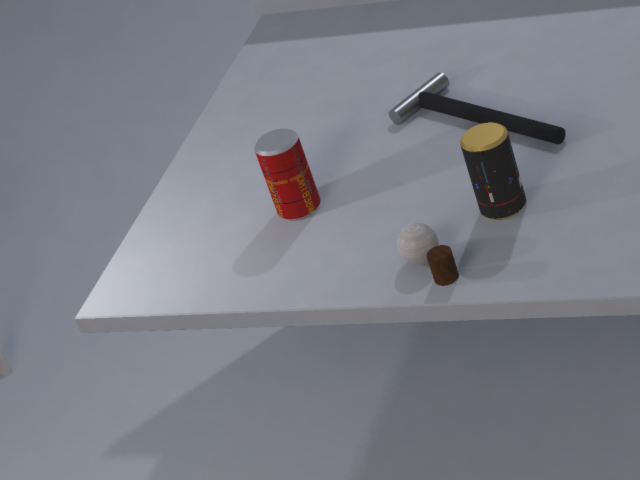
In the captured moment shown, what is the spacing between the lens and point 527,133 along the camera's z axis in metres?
2.793

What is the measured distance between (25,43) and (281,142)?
7.907 feet

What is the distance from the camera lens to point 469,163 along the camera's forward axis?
2.617 meters

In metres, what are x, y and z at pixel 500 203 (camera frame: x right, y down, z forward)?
(0.246, -0.050, 2.637)

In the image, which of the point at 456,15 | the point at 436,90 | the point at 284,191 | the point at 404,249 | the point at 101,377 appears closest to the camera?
the point at 404,249

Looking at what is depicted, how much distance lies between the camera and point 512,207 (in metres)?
2.644

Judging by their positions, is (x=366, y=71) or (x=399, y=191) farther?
(x=366, y=71)

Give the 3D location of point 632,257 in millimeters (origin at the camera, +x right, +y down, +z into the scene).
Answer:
(404, 23, 2501)

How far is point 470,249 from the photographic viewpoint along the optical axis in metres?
2.621

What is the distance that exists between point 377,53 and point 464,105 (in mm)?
308

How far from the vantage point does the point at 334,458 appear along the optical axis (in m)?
3.306

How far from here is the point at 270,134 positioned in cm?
278.1

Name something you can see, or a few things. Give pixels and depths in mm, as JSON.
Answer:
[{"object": "cylinder", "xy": [442, 265], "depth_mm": 2551}, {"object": "can", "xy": [287, 174], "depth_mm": 2759}]

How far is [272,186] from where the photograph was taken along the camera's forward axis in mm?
2779

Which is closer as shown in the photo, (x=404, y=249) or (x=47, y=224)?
(x=404, y=249)

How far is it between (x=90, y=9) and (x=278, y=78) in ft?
6.594

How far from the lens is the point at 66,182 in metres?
4.362

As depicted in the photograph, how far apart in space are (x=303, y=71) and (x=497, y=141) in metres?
0.651
